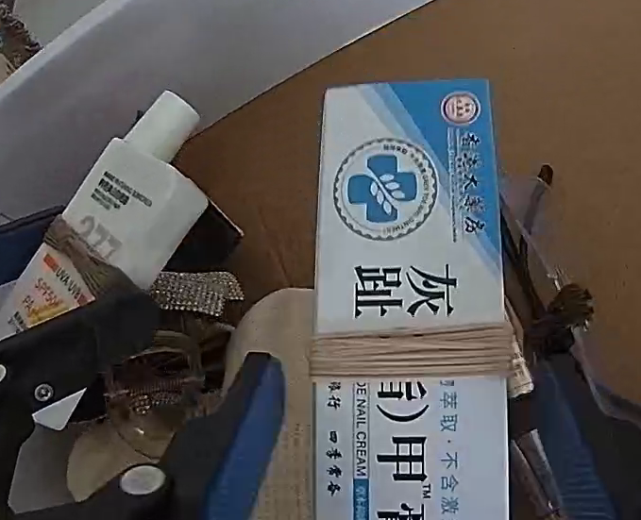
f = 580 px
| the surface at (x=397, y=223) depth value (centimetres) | 12 |
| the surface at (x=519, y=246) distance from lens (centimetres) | 22 |
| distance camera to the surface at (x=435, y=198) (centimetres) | 12 |
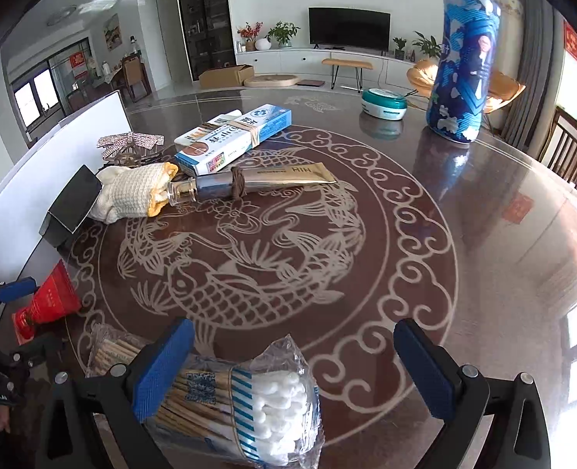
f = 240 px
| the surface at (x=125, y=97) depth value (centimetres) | 304 |
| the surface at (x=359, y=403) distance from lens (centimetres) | 9 |
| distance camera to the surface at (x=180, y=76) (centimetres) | 342 |
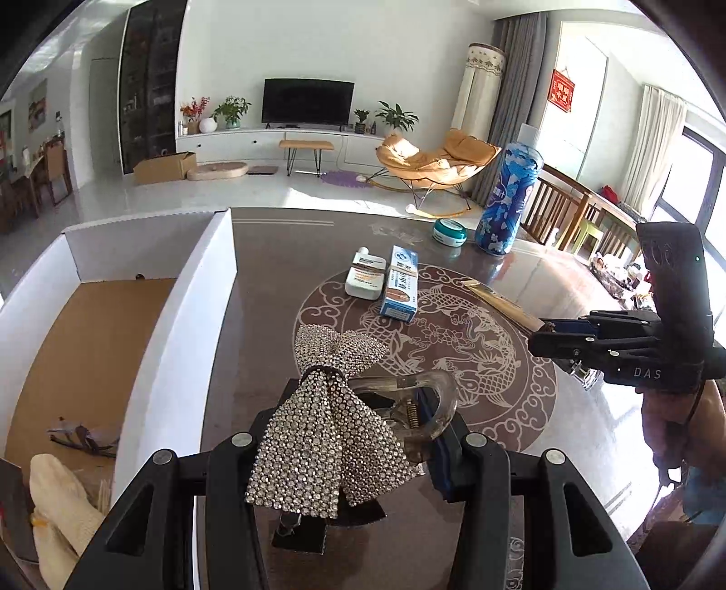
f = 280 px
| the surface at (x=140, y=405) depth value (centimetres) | 13 |
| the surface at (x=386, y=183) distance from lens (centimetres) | 222 |
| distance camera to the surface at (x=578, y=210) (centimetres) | 158 |
